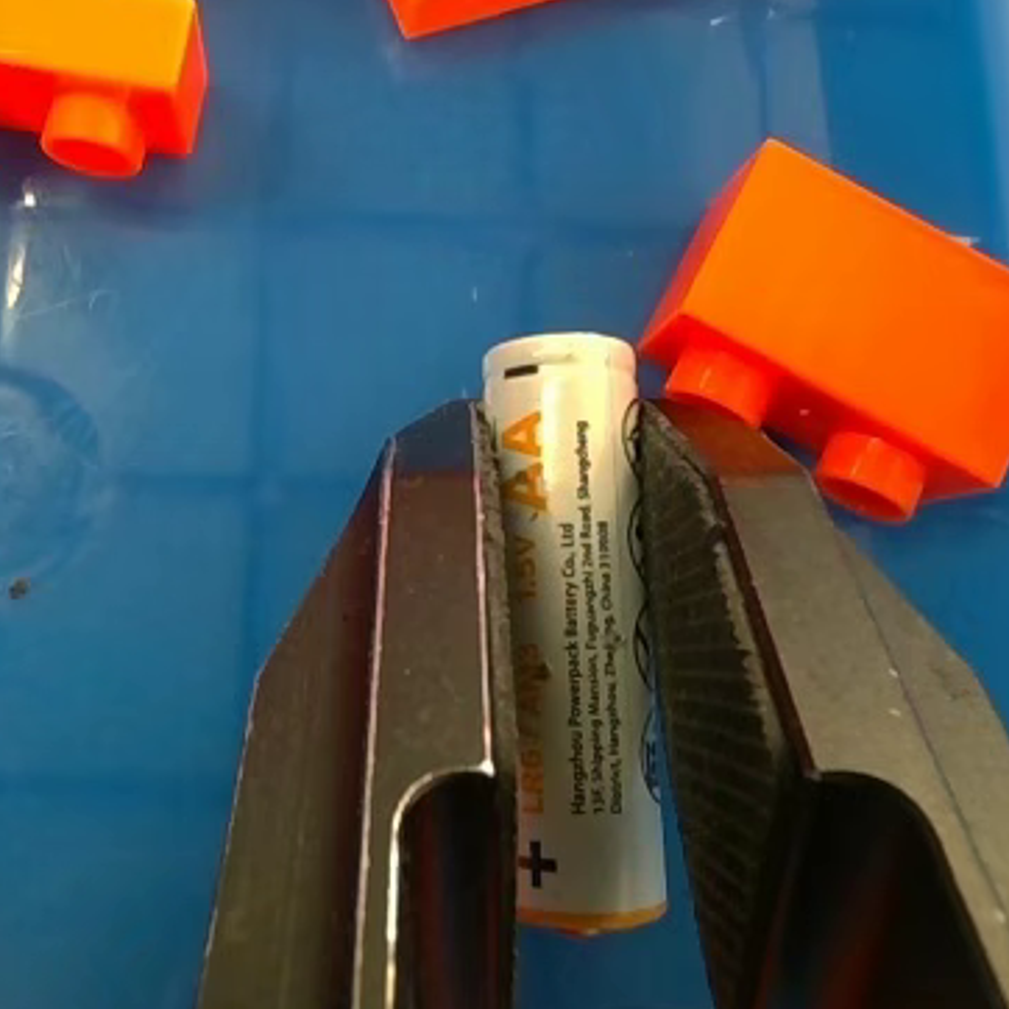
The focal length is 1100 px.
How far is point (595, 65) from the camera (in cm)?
12.1
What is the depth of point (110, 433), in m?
0.11
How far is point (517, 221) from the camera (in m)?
0.12
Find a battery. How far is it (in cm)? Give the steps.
Position in the image: (561, 391)
Edges: (557, 334), (592, 933)
Span in the image = sqrt((592 - 557)^2 + (933 - 334)^2) = 600 px
Actual span ≈ 4.8 cm
Depth = focal length * actual span / span in the image = 1100 * 4.8 / 600 = 8.8 cm
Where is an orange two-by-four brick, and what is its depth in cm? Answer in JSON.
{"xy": [820, 313], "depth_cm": 10.1}
